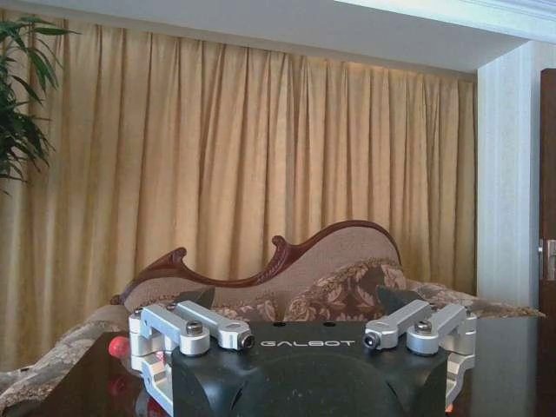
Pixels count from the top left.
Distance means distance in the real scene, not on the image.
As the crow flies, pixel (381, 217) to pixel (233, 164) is 124 centimetres.
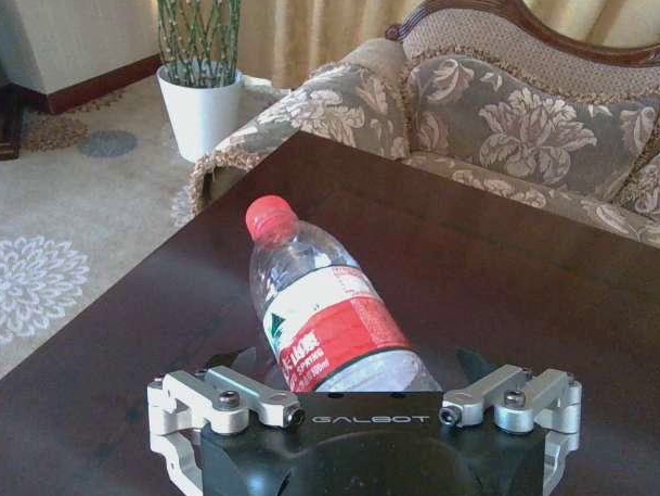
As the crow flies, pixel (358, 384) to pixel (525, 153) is 118 centimetres.
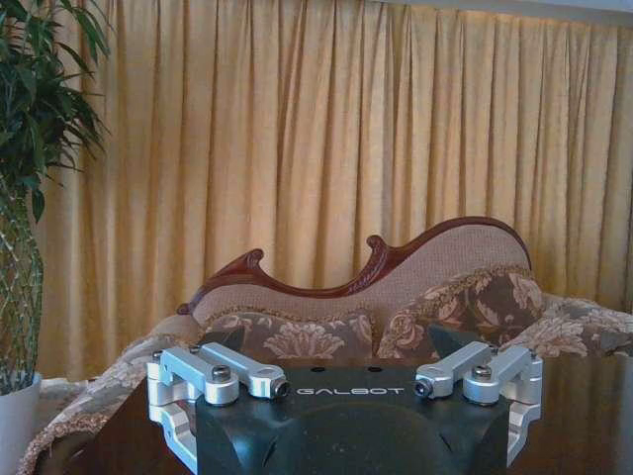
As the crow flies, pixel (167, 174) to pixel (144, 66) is 60 centimetres.
